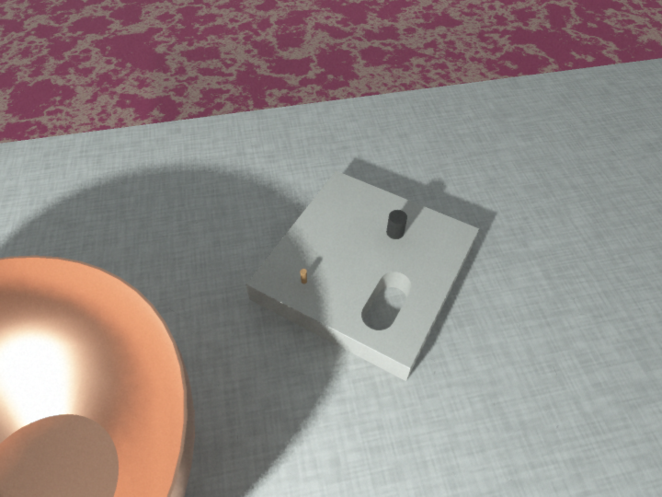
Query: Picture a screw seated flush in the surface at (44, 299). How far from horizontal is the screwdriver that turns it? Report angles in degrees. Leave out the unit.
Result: 20
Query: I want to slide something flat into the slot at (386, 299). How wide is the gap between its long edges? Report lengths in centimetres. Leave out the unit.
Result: 3
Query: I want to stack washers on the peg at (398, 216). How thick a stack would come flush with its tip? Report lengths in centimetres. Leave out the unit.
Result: 2
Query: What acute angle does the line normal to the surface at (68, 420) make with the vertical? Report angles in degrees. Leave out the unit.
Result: 0
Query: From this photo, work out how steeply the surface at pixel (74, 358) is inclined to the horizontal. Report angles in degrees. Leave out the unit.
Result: 40
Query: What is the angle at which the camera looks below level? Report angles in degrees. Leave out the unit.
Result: 54
